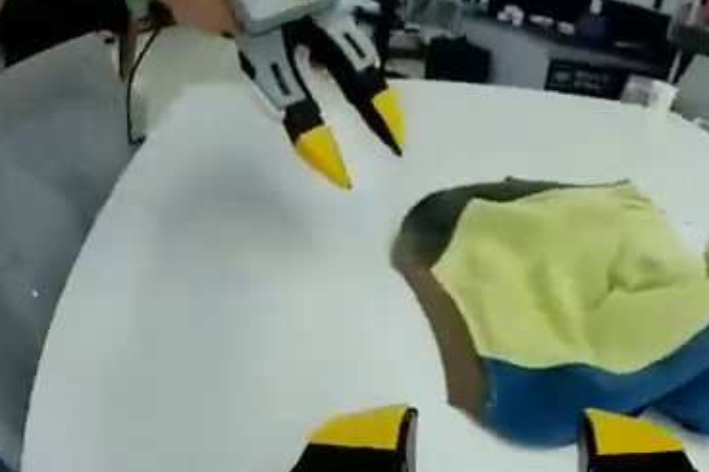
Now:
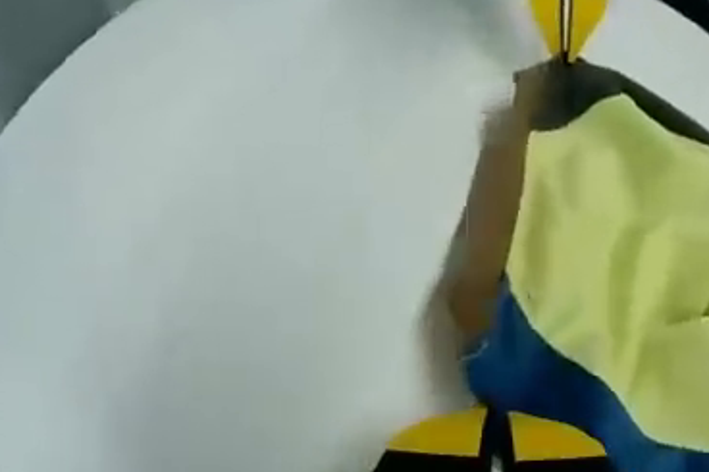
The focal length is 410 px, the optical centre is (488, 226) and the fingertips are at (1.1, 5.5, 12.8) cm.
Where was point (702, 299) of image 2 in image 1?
[602, 284]
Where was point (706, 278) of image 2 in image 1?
[596, 271]
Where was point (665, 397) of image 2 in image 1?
[622, 345]
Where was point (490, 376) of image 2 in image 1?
[507, 404]
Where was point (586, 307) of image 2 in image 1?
[541, 331]
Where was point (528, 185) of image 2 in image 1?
[457, 298]
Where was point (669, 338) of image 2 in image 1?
[599, 316]
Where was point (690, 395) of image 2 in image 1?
[635, 335]
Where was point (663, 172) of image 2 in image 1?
[530, 227]
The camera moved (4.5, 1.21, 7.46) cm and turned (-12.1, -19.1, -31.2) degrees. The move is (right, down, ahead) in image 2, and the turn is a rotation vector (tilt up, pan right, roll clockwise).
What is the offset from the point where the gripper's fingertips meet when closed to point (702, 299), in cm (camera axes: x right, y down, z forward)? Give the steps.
In image 1: (602, 284)
Lens distortion: too large to triangulate
Depth ≈ 17.4 cm
Right of the camera ≈ 10.2 cm
Down from the camera ≈ 3.5 cm
From the fingertips = (right, down, depth) − fingertips = (10.2, 3.5, 17.4) − (1.1, 5.5, 12.8) = (9.1, -2.0, 4.6) cm
Between the fingers? no
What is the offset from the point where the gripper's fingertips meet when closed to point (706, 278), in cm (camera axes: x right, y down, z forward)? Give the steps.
In image 1: (596, 271)
Lens distortion: too large to triangulate
Depth ≈ 17.5 cm
Right of the camera ≈ 10.4 cm
Down from the camera ≈ 2.5 cm
From the fingertips = (right, down, depth) − fingertips = (10.4, 2.5, 17.5) − (1.1, 5.5, 12.8) = (9.3, -3.0, 4.7) cm
Between the fingers? no
